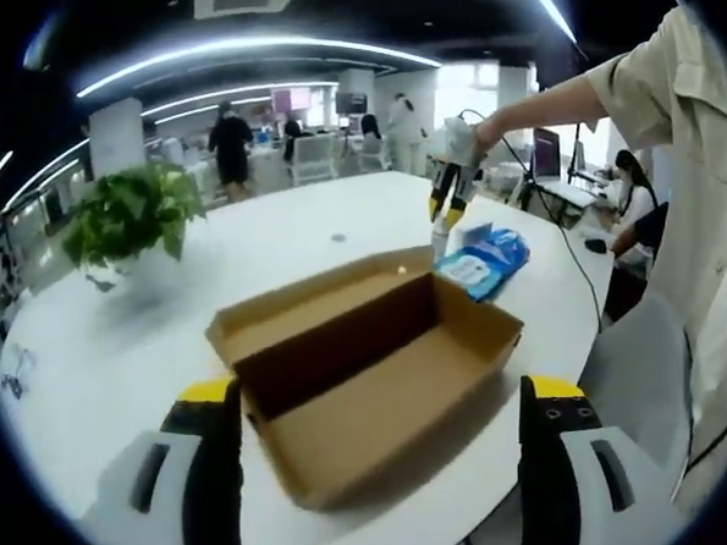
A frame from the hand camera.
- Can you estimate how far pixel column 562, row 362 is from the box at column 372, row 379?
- 29 cm.
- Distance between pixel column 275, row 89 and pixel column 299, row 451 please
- 358 cm.
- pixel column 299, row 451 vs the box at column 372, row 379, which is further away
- The box at column 372, row 379.
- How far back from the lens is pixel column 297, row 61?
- 401 cm.
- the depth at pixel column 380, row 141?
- 307 cm.
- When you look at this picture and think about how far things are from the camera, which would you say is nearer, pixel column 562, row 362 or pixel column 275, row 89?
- Pixel column 562, row 362.
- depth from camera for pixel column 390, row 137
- 334 cm.
